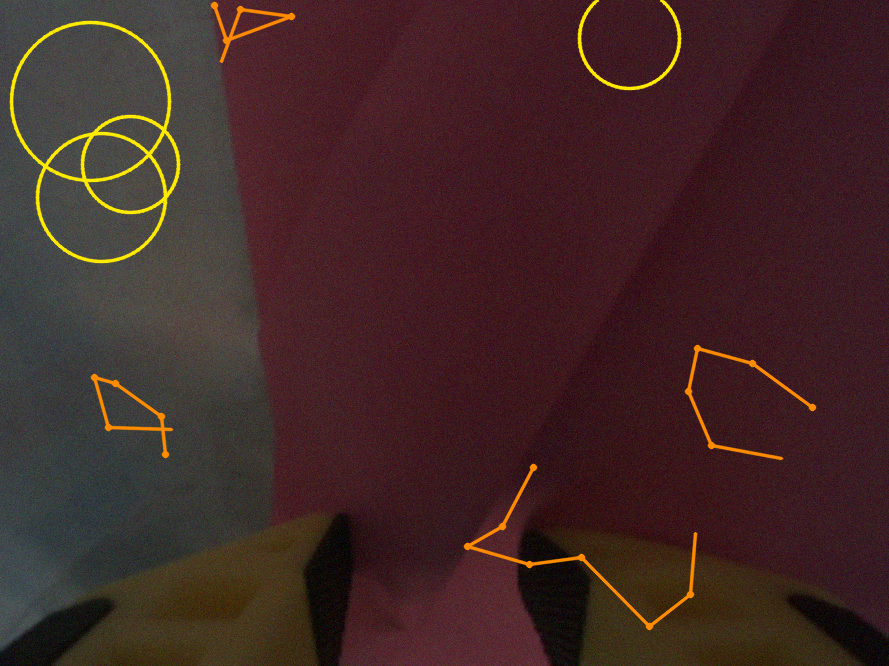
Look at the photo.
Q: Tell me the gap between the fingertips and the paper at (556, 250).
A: ~5.4 cm
